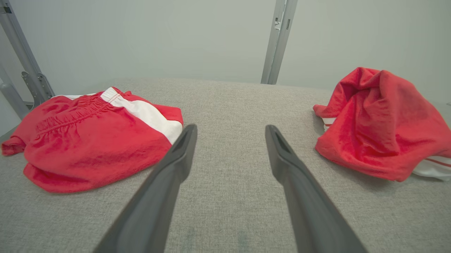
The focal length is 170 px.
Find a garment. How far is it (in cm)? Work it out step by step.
Location: (389, 131)
Edges: (382, 70), (382, 177)
Size in the image = 177 - 70 = 107 px
Physical size ≈ 12.4 cm
Distance from the camera = focal length · physical size / size in the image = 170 · 12.4 / 107 = 19.7 cm
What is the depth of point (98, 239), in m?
0.149
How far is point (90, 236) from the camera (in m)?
0.150
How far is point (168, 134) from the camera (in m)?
0.220
